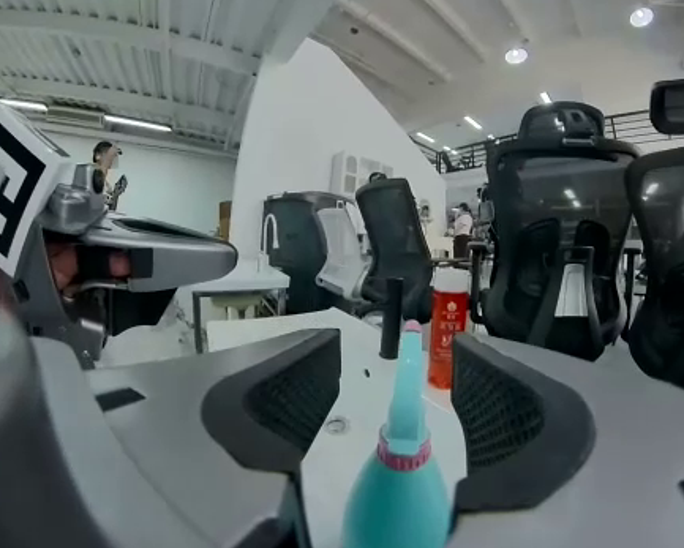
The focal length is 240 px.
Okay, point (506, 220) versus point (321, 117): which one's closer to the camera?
Point (506, 220).
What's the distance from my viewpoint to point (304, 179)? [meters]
~2.85 metres.
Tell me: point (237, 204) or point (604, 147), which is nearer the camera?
Point (604, 147).
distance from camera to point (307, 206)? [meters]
~1.74 metres.
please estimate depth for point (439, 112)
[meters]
~5.01 metres.
